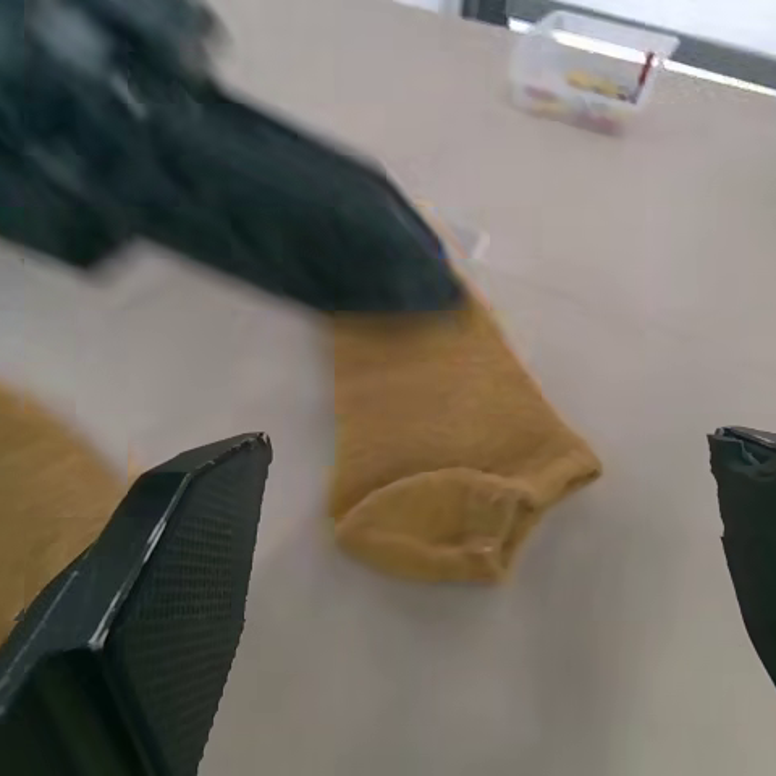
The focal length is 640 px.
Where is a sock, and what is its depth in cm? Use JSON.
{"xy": [472, 501], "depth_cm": 18.7}
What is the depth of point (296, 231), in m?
0.124
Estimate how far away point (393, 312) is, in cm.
13.6
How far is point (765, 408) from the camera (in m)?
0.255
